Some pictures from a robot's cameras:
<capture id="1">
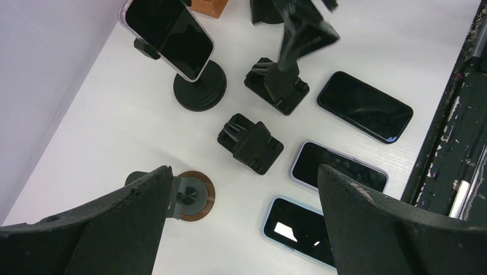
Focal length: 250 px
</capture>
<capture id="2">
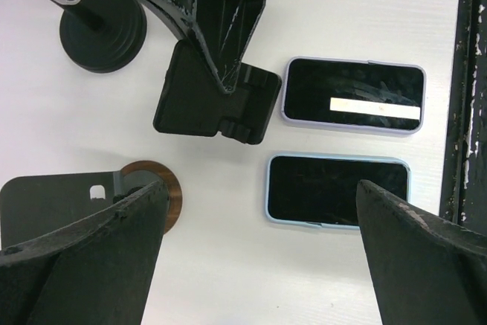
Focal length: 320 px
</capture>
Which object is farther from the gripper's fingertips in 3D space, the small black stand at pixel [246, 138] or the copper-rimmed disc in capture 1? copper-rimmed disc
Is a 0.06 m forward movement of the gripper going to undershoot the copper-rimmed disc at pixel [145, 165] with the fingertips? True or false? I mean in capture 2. True
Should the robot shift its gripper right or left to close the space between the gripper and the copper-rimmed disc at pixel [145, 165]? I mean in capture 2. left
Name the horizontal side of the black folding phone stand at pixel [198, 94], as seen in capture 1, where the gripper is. right
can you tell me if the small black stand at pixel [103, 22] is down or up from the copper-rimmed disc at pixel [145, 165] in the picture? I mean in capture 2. up
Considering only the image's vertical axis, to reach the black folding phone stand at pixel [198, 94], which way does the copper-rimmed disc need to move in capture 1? up
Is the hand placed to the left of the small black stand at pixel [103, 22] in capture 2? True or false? False
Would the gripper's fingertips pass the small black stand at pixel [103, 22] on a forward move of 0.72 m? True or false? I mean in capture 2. True
